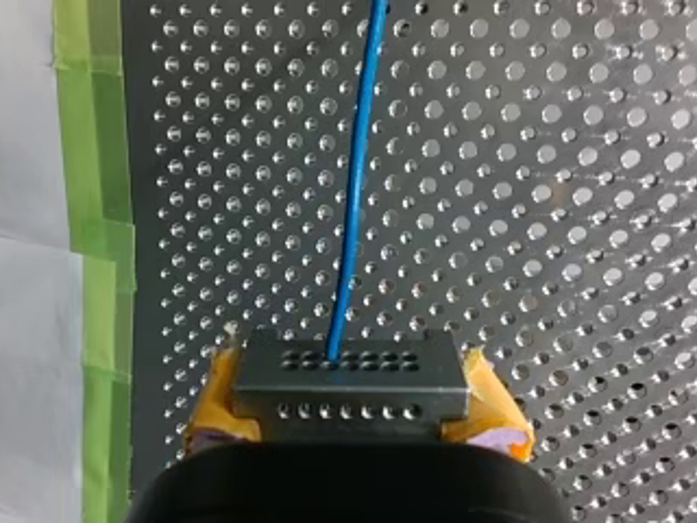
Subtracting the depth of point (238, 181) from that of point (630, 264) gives -58 millimetres.
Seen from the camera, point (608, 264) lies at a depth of 345 millimetres.
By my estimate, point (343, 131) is 373 millimetres from the camera.
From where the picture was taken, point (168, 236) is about 423 millimetres away.
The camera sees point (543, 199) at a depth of 349 millimetres.
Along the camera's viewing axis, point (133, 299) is 442 millimetres out.
